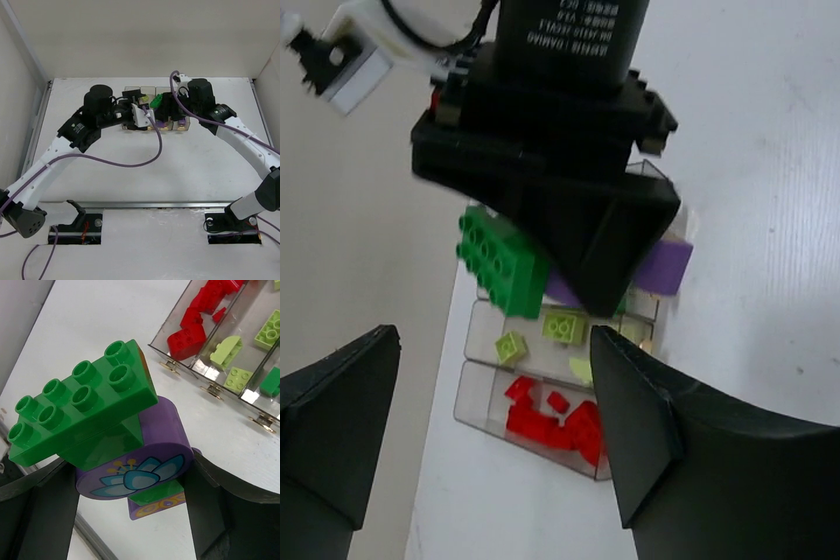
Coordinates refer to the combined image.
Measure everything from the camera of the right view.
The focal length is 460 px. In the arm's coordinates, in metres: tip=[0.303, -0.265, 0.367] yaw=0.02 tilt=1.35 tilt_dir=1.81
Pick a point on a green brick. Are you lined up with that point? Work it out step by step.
Green brick: pixel (503, 259)
Where the gripper would land if lowered vertically: (790, 409)
Error right in the picture ≈ -0.024 m
Error up in the picture ≈ 0.044 m
Picture right, in the arm's axes = (cos(yaw), sin(yaw)) = (cos(0.02), sin(0.02)) = (1.000, 0.020)
Picture up, in the arm's axes = (-sin(yaw), cos(yaw)) = (-0.020, 1.000)
Move = error right * picture right + error up * picture up = -0.024 * (1.000, 0.020) + 0.044 * (-0.020, 1.000) = (-0.025, 0.044) m
New position = tip + move = (0.303, -0.265) + (-0.025, 0.044) = (0.278, -0.221) m
Length of the move = sqrt((-0.025)^2 + 0.044^2) = 0.051 m
Lined up (within 0.02 m)? 0.051 >= 0.02, so no
